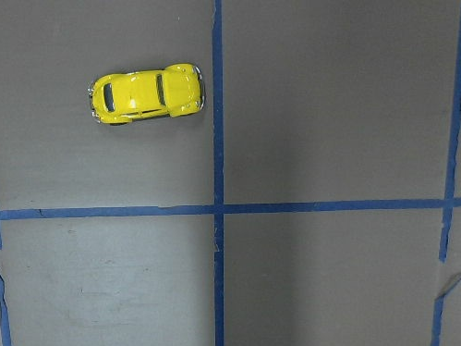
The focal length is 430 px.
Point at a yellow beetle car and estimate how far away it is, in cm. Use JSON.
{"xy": [171, 92], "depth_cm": 40.8}
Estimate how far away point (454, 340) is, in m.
0.481
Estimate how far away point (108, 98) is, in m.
0.409
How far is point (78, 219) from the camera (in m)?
0.460
